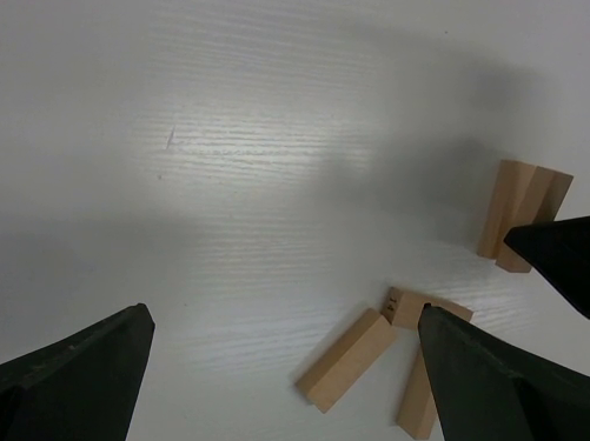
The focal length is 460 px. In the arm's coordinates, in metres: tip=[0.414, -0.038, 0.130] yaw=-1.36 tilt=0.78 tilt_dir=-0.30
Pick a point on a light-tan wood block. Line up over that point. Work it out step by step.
Light-tan wood block: pixel (418, 414)
Where the gripper would land: (194, 252)
Offset right in the image ≈ 0.158 m
Offset up in the image ≈ -0.139 m
Image right, in the arm's axes = (cos(yaw), sin(yaw)) = (cos(-1.36), sin(-1.36)) = (0.209, -0.978)
Image up, in the arm's axes = (-sin(yaw), cos(yaw)) = (0.978, 0.209)
Move = offset right × image right + offset up × image up = 0.158 × (0.209, -0.978) + (-0.139) × (0.978, 0.209) = (-0.103, -0.184) m
New position = tip + move = (0.414, -0.038) + (-0.103, -0.184) = (0.311, -0.222) m
Distance to move = √((-0.103)² + (-0.184)²) = 0.211 m
Lined up before moving (within 0.02 m)? 0.211 ≥ 0.02, so no
